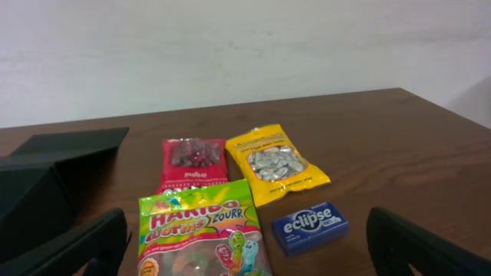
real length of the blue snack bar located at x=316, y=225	79mm
